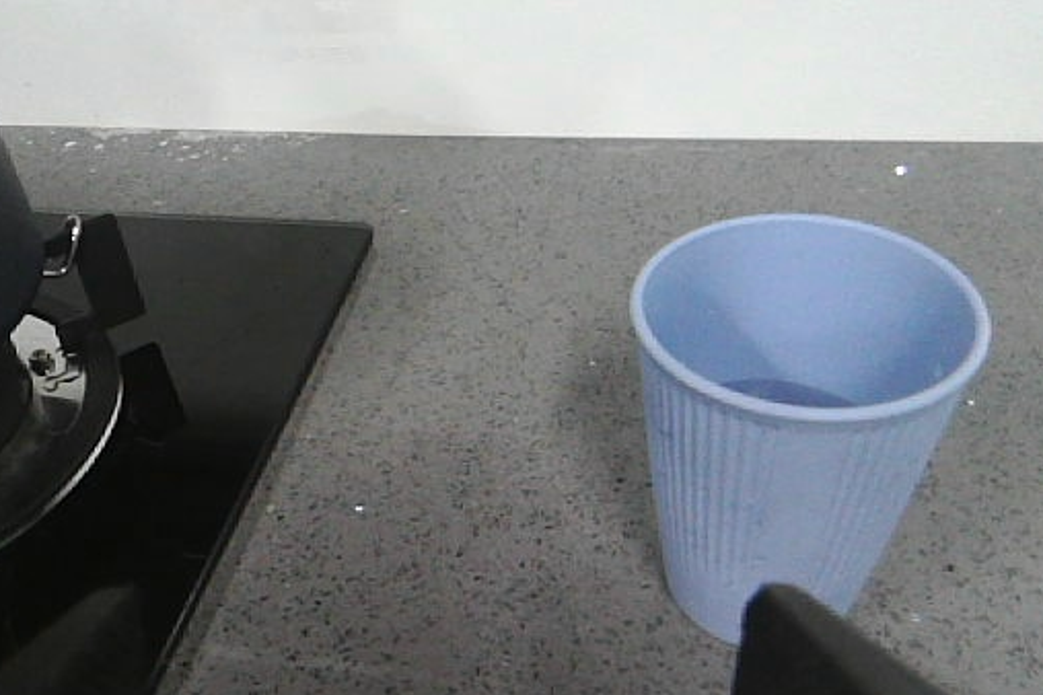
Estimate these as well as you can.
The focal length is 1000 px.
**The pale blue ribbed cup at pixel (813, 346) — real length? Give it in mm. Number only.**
110

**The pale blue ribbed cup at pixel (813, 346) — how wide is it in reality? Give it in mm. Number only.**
72

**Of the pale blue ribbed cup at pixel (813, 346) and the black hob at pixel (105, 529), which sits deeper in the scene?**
black hob

